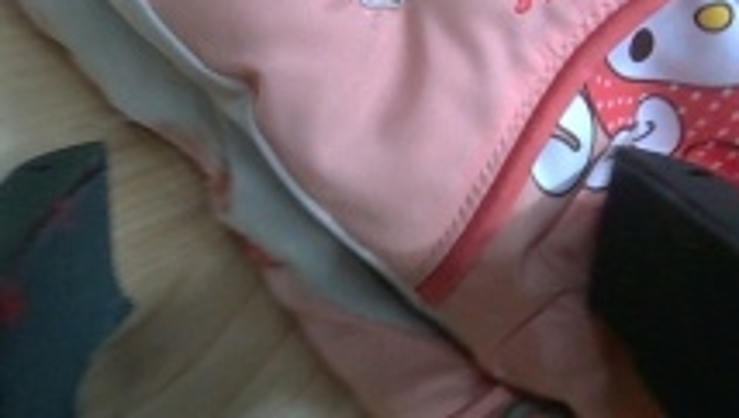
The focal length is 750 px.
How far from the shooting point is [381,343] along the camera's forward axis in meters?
0.10

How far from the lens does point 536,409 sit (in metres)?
0.10

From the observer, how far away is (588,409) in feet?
0.32

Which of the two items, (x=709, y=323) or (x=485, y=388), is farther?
(x=485, y=388)

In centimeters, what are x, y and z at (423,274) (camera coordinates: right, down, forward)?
(0.6, 0.8, 9.3)

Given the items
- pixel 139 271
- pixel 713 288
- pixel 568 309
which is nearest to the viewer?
pixel 713 288

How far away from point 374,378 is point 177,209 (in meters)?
0.04

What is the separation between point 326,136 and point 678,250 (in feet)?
0.13

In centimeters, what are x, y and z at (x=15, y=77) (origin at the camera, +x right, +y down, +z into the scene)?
(-5.8, -2.1, 11.6)

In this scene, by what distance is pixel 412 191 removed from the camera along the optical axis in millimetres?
88

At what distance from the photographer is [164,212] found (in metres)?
0.12

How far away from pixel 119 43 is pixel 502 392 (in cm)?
6.9

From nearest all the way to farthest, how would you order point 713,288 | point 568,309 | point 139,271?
point 713,288 → point 568,309 → point 139,271

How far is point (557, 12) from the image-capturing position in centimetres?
9.3

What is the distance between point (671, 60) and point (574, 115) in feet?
0.05

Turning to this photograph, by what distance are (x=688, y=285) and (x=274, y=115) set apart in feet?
0.15

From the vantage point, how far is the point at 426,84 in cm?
8.8

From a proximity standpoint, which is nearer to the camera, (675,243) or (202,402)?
(675,243)

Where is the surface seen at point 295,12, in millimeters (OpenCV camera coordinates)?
(-9, -22, 83)

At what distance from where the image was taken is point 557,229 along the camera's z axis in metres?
0.10

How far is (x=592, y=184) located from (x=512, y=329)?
0.02 meters

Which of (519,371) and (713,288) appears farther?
(519,371)

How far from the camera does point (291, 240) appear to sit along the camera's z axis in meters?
0.10
